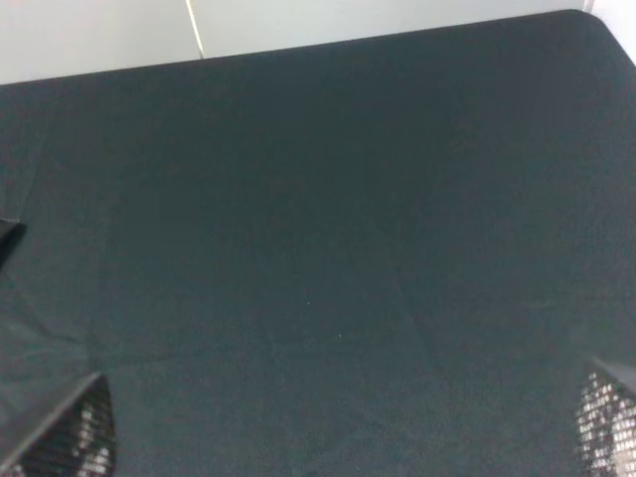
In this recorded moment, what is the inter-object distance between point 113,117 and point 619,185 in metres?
0.480

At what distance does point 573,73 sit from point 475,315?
322mm

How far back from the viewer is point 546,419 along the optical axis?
1.266 feet

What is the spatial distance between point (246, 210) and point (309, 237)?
64 mm

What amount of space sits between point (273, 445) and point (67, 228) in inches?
10.69

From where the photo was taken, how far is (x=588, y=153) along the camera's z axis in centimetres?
54.2

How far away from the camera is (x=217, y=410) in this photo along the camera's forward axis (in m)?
0.404

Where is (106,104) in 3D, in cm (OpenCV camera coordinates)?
(-22.3, -14.0, 63.7)

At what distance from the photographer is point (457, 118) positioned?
23.04 inches

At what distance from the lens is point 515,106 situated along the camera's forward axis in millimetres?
591

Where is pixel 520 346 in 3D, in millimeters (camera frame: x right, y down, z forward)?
(138, 74, 421)

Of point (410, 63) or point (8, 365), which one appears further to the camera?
point (410, 63)

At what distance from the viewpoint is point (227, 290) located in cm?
46.8

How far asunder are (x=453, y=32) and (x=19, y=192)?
0.481 m

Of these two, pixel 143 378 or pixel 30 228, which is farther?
pixel 30 228

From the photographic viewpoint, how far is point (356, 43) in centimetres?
68.3

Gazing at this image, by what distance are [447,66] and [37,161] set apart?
0.423 meters

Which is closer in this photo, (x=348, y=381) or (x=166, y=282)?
(x=348, y=381)

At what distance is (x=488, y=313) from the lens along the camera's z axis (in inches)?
17.31

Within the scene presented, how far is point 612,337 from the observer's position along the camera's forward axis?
0.421 meters

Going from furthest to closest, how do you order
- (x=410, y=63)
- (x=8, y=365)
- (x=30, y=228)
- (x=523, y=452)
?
1. (x=410, y=63)
2. (x=30, y=228)
3. (x=8, y=365)
4. (x=523, y=452)

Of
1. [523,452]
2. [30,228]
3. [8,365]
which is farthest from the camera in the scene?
[30,228]

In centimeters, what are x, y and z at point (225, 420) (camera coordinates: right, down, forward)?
(-6.2, 11.9, 39.9)
